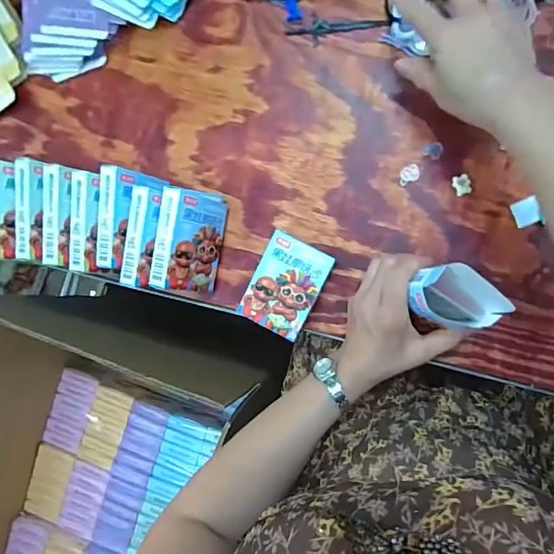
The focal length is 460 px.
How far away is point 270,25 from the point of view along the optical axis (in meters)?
0.491

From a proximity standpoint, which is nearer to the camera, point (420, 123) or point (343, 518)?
point (343, 518)

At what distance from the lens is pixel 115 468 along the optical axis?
769mm

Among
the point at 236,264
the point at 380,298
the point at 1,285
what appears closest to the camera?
the point at 380,298

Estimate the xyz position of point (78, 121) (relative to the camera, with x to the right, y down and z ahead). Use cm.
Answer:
(-20.4, -15.7, 52.9)

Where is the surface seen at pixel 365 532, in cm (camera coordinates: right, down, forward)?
(5.1, 14.7, 24.5)

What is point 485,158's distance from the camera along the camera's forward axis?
1.484ft

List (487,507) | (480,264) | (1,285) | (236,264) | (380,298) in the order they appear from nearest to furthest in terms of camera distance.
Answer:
(487,507)
(380,298)
(480,264)
(236,264)
(1,285)

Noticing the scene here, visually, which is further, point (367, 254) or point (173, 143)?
point (173, 143)

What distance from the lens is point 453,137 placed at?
46.6 centimetres

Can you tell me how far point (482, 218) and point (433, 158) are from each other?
0.076 m

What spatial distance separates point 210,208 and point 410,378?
29.1 cm

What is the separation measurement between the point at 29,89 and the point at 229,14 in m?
0.223

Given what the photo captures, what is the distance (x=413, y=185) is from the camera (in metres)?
0.464

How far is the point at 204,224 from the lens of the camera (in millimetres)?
461

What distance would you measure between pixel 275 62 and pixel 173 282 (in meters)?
0.240

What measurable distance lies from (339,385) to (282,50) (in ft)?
1.089

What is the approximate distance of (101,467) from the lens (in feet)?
2.521

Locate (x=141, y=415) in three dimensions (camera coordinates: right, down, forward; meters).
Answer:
(-0.220, 0.231, 0.758)

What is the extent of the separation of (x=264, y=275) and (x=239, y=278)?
40 millimetres

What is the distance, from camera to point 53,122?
532mm

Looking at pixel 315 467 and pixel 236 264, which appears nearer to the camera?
pixel 315 467

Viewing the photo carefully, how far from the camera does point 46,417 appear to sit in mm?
790
